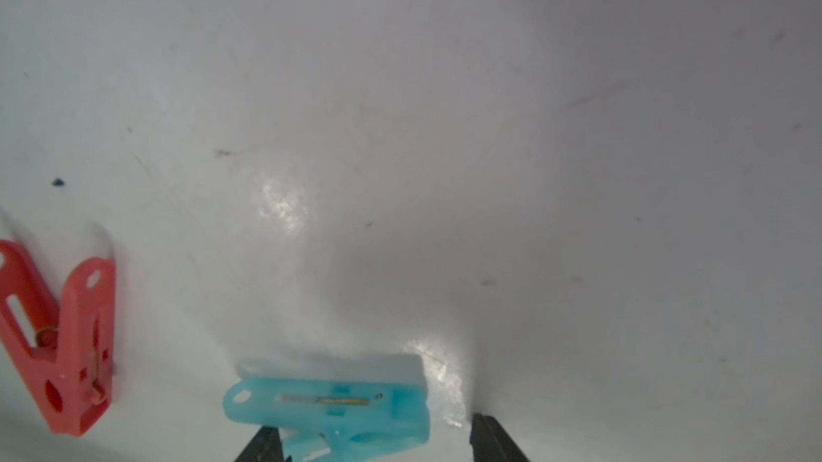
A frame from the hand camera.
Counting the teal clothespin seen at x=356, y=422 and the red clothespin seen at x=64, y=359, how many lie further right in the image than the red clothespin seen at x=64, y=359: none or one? One.
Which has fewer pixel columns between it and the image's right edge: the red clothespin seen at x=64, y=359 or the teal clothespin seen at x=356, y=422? The teal clothespin.
